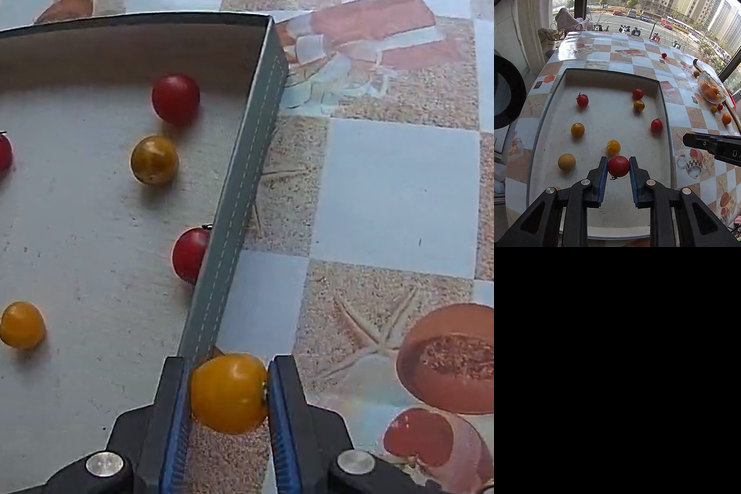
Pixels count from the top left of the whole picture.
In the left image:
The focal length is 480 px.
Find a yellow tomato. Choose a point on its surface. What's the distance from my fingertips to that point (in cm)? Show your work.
Where the fingertips would meet: pixel (230, 384), depth: about 12.9 cm
Yellow tomato: pixel (229, 392), depth: about 11.2 cm
Forward = object depth - fingertip depth = 11.2 - 12.9 = -1.7 cm
Right of the fingertips: about 0.0 cm
Down from the fingertips: about -0.3 cm
Straight-line distance = sqrt(forward^2 + right^2 + down^2) = sqrt((-1.7)^2 + 0.0^2 + (-0.3)^2) = 1.7 cm
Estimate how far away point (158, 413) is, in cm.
9.3
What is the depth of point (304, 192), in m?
0.20
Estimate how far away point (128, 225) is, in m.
0.21
